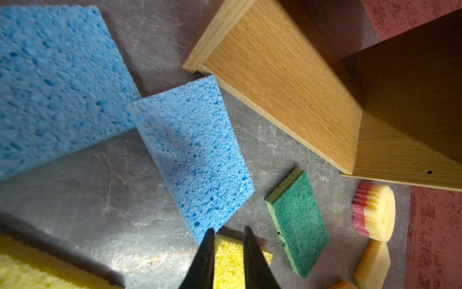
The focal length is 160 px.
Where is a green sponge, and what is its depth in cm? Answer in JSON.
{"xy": [291, 202], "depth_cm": 20.2}
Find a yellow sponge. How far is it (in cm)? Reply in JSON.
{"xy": [228, 278], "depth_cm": 15.5}
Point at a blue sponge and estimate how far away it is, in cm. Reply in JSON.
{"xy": [68, 88], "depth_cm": 9.9}
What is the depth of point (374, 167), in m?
0.26
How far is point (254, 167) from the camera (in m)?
0.20
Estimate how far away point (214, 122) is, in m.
0.14
